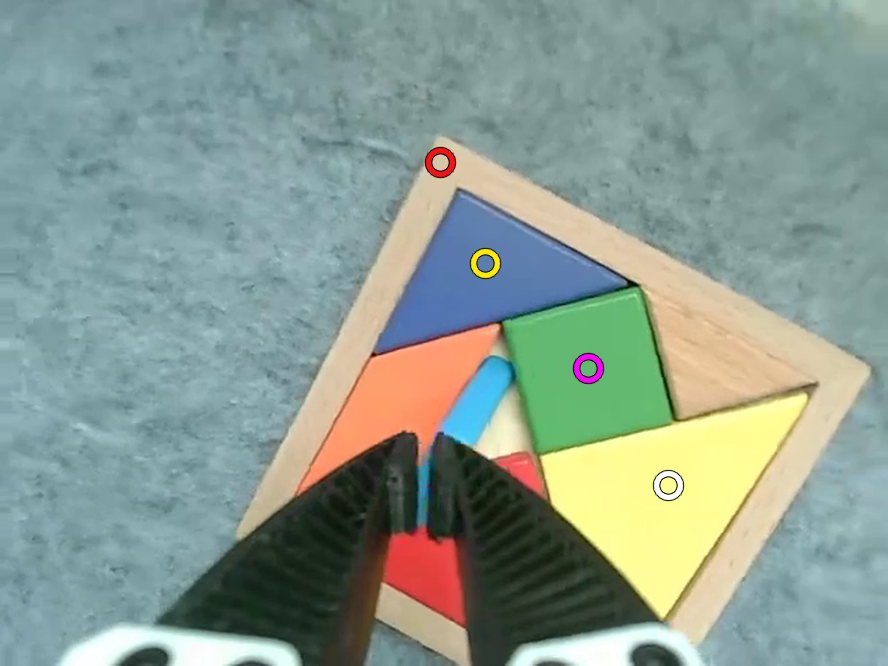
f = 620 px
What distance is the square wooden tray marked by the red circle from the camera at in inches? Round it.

6 inches

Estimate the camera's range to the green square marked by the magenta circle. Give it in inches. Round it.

6 inches

